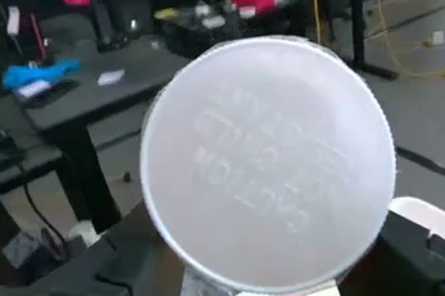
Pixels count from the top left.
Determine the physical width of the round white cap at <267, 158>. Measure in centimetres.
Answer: around 4.6 centimeters
